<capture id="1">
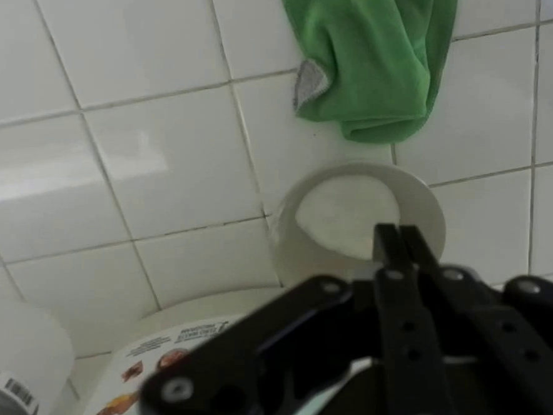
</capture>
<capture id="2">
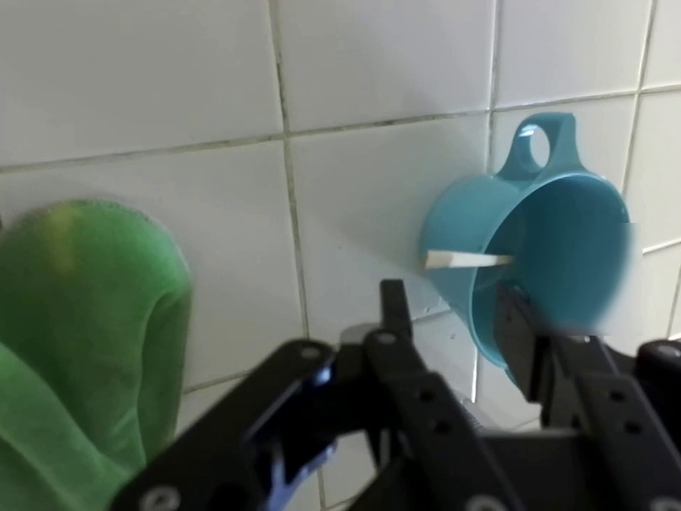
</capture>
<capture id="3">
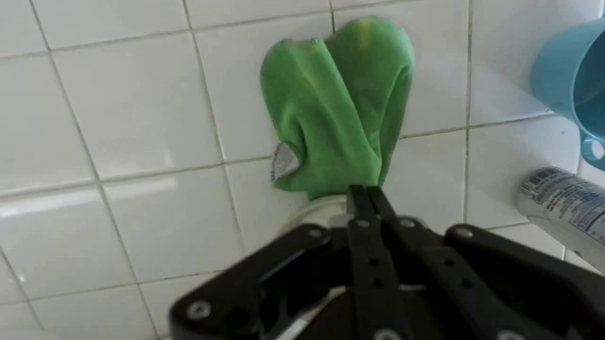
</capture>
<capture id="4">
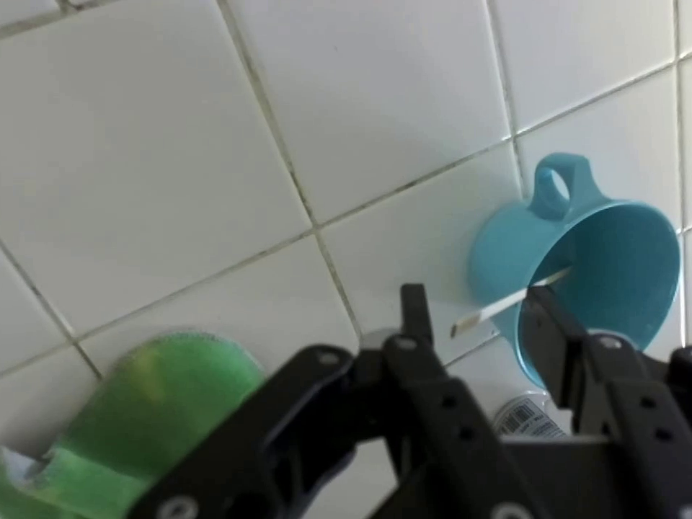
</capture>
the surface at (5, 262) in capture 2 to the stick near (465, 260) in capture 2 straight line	17.6 cm
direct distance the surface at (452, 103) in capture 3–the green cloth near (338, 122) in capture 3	11.1 cm
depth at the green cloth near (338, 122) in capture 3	27.0 cm
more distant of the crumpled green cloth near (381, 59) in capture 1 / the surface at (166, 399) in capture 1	the crumpled green cloth near (381, 59) in capture 1
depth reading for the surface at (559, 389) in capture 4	14.0 cm
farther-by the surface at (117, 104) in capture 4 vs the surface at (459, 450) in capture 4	12.0 cm
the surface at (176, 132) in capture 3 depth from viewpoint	29.9 cm
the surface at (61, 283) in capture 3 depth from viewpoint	34.6 cm
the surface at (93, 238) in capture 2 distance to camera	19.7 cm
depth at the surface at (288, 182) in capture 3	30.3 cm
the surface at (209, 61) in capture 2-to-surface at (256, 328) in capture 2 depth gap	4.9 cm
